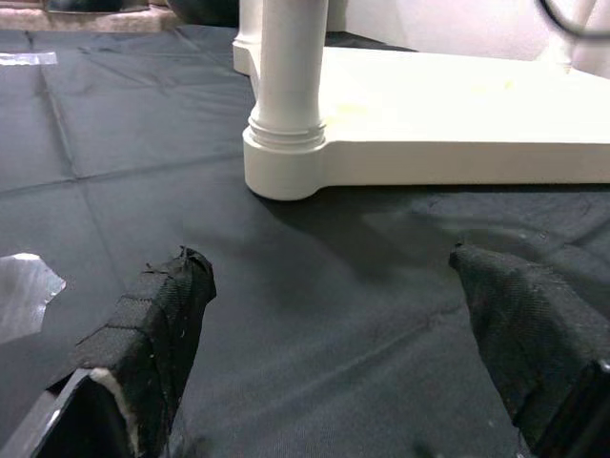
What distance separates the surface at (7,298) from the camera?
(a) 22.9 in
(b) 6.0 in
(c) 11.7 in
(b)
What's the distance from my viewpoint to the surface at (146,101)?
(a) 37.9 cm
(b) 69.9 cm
(a)
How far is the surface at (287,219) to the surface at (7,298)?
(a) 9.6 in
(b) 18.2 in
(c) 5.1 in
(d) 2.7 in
(c)
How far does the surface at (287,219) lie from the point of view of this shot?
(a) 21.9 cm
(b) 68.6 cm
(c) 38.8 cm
(a)
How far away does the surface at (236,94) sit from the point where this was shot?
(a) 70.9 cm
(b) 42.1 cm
(b)
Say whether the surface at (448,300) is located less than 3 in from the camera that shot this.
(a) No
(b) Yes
(a)
